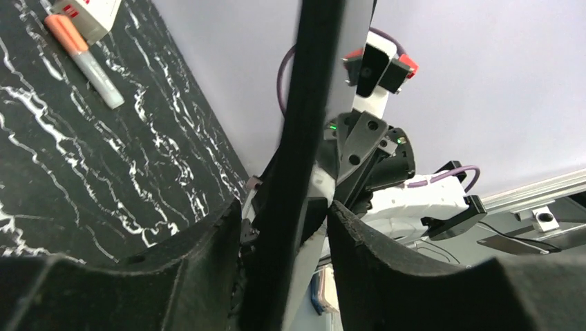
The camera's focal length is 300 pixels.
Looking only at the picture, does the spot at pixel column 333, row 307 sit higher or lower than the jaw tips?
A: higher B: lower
B
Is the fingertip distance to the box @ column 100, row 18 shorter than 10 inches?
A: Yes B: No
B
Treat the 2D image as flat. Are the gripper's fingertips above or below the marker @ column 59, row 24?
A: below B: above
A
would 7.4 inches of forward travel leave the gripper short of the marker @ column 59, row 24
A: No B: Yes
B
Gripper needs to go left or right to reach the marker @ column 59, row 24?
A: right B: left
B
